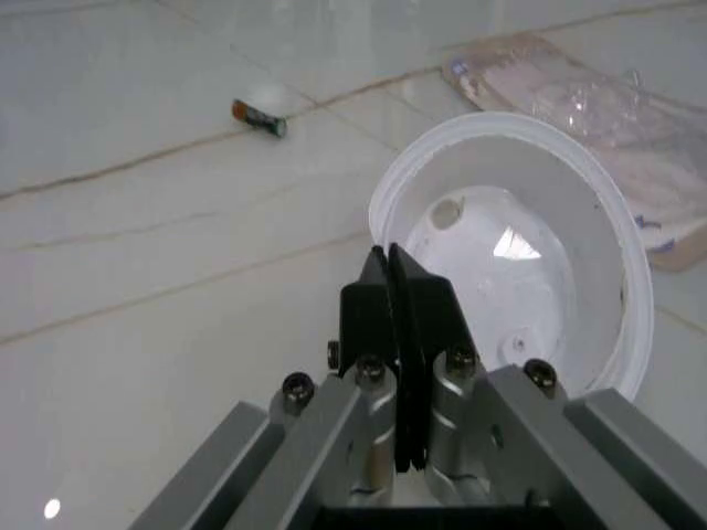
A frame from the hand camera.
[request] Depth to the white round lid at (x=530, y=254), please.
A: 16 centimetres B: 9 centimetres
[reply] A
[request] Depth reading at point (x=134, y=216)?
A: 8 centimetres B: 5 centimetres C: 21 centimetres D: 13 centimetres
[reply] C
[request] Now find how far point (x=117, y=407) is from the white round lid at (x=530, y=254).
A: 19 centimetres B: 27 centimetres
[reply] A
